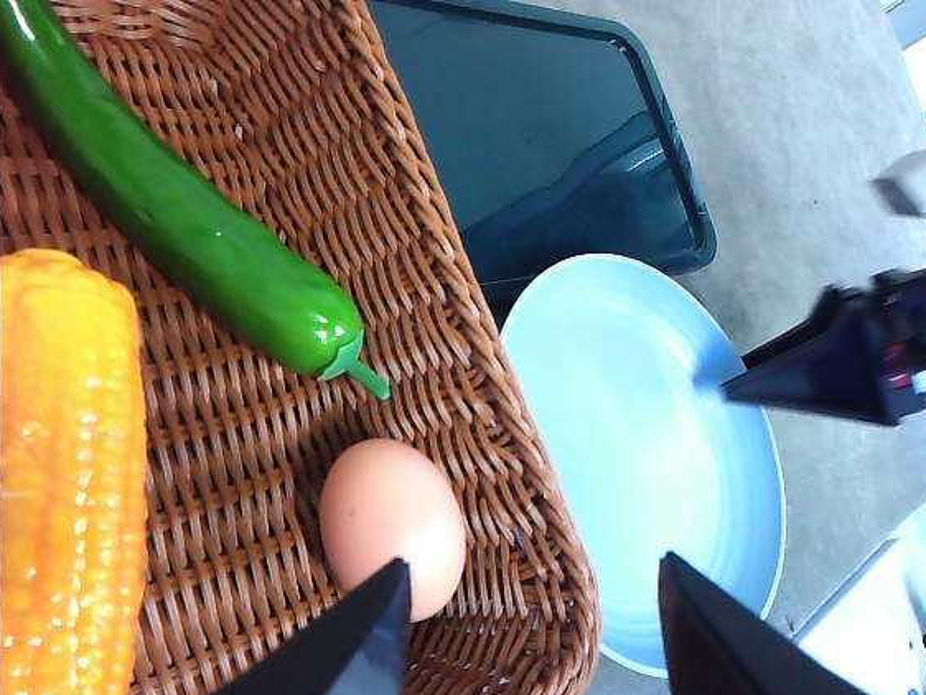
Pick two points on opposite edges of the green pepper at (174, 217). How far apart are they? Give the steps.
True size ≈ 2.9 cm
Endpoints: (143, 250), (210, 181)
Apparent size = √((210 - 143)² + (250 - 181)²) = 96 px
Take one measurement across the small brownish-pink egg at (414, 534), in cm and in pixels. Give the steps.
True size ≈ 5.1 cm
Endpoints: (320, 495), (466, 556)
Apparent size = √((466 - 320)² + (556 - 495)²) = 158 px
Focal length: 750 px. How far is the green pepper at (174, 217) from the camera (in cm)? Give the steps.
Distance = focal length · true size / apparent size = 750 · 2.9 / 96 = 22.7 cm
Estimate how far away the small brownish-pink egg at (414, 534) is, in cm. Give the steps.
Distance = focal length · true size / apparent size = 750 · 5.1 / 158 = 24.2 cm
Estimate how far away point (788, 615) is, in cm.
42.9
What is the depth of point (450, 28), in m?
0.38
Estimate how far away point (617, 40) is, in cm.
48.3
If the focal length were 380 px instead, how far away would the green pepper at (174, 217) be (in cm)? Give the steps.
Distance = focal length · true size / apparent size = 380 · 2.9 / 96 = 11.5 cm
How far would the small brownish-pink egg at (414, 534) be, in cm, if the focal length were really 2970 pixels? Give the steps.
Distance = focal length · true size / apparent size = 2970 · 5.1 / 158 = 95.9 cm
